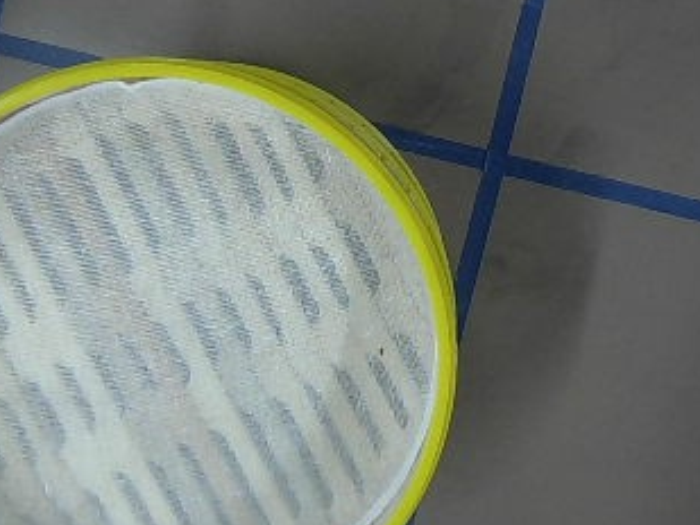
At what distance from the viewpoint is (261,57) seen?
488mm

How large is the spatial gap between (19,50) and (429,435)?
0.265 m

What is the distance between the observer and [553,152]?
48.7cm

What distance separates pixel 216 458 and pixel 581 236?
195 millimetres

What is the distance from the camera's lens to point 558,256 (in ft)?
1.626

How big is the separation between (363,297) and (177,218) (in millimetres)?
78

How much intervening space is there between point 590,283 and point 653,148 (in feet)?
0.235

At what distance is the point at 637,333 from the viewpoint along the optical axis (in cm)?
50.0

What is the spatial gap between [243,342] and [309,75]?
0.137 meters

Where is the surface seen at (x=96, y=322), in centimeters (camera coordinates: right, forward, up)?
(-9.8, 42.5, -2.3)

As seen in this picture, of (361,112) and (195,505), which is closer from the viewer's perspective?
(195,505)

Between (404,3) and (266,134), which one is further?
(404,3)

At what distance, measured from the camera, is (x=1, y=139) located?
40.0cm

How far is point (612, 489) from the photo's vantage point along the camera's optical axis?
515mm

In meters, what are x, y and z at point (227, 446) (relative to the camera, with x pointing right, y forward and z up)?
(-0.048, 0.430, -0.073)

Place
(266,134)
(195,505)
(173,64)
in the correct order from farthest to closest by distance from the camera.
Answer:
1. (195,505)
2. (266,134)
3. (173,64)

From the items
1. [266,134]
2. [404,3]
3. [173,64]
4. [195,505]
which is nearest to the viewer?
[173,64]

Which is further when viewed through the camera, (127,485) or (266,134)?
(127,485)

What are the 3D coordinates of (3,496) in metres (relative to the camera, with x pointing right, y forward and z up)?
(-0.135, 0.435, -0.091)

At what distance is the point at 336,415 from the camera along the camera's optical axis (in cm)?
42.5

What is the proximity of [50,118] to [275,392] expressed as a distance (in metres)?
0.136

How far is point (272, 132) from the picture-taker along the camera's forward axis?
15.98 inches

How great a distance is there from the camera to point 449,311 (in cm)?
38.5
